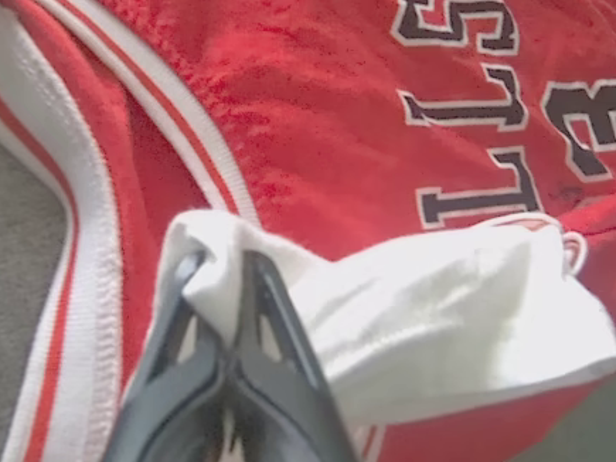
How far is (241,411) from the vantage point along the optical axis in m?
0.080

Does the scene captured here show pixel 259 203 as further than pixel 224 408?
Yes

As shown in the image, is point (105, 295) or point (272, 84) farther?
point (272, 84)

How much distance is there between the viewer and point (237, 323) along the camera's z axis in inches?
3.48

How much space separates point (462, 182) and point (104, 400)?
0.456 feet

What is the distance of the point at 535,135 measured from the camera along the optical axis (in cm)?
25.6

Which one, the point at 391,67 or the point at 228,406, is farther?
the point at 391,67

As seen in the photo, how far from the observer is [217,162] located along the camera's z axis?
0.572 ft

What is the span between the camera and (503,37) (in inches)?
10.24

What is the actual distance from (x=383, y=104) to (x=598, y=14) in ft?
0.469

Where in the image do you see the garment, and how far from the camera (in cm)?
(395, 322), 13.1 cm

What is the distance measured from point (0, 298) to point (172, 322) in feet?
0.229

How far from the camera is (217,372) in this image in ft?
0.268

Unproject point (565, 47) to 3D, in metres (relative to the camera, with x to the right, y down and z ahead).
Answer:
(0.101, -0.073, 0.284)

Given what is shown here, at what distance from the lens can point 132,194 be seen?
0.484 feet

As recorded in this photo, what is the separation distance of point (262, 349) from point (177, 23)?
0.119 meters

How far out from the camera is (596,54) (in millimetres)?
294

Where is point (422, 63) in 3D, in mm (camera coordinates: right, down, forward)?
(37, -55, 229)
